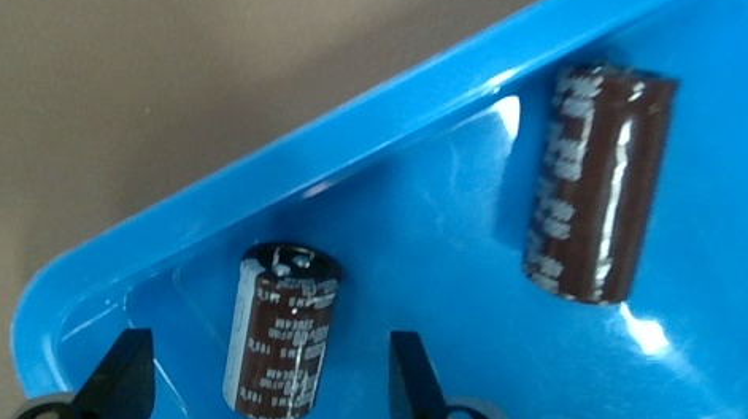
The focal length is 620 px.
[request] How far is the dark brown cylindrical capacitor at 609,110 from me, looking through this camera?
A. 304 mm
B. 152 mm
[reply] B
